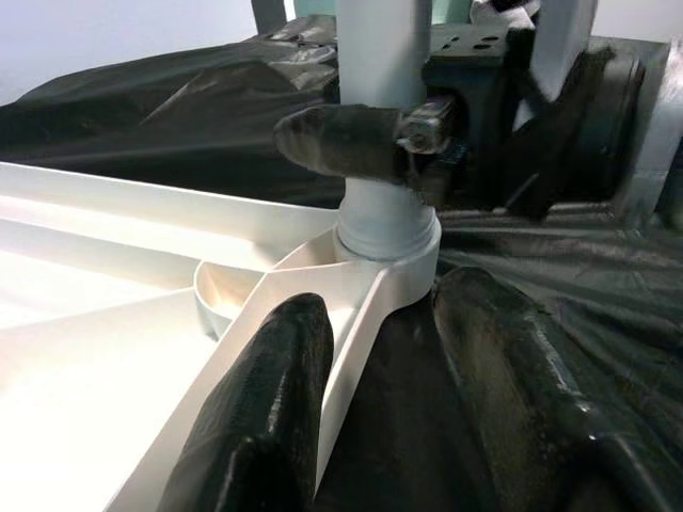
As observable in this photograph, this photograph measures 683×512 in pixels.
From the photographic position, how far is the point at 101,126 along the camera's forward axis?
0.379 metres

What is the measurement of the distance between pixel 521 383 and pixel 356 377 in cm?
11.6

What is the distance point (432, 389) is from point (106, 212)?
0.223 meters

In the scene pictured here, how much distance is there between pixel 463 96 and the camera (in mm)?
133

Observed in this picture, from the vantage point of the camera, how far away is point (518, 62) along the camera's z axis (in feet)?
0.411

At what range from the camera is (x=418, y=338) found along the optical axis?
19.5 centimetres

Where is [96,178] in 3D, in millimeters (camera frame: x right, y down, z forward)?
(-152, -46, 261)

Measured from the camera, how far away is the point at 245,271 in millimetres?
194

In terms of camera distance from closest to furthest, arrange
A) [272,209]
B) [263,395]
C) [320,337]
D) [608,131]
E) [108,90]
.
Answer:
[263,395], [320,337], [608,131], [272,209], [108,90]

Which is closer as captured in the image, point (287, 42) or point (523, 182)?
point (523, 182)

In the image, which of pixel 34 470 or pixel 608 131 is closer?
pixel 608 131

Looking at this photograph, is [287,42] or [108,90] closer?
[108,90]

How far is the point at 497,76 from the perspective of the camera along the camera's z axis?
0.124 meters

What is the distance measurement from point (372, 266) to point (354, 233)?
0.055 ft

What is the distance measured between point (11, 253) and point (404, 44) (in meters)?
0.259

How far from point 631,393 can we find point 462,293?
0.412 feet

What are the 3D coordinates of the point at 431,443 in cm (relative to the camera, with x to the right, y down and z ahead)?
(3.0, 6.9, 15.9)

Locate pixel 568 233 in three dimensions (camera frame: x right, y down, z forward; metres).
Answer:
(0.118, -0.012, 0.234)

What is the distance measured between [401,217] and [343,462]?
0.098 m

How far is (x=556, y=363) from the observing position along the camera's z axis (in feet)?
0.200

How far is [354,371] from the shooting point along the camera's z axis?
6.59 inches

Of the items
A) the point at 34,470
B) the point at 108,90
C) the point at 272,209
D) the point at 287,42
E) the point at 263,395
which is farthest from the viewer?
the point at 287,42

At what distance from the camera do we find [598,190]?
0.132 m
